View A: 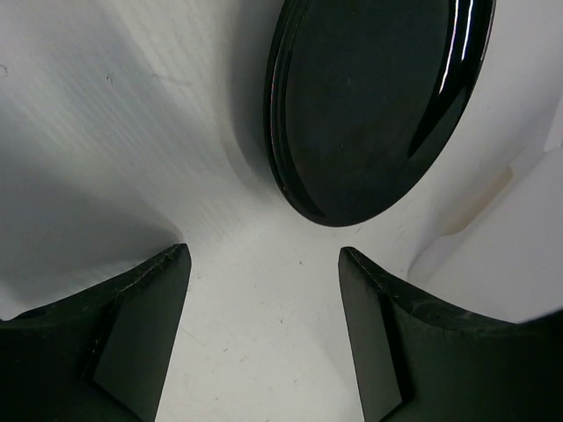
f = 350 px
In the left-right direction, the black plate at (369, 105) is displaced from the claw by 5.2 cm to the right.
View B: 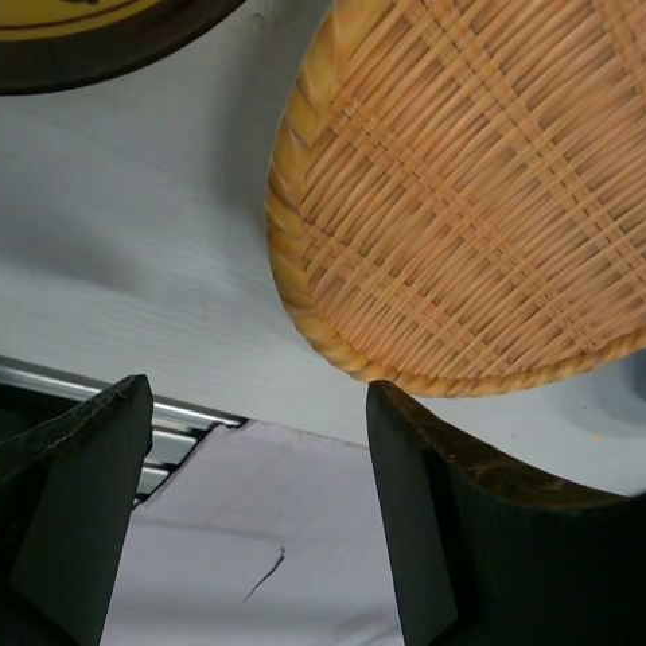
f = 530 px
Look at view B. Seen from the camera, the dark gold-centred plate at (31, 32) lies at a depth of 10.7 cm.
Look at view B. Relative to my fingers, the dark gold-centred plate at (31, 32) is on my left.
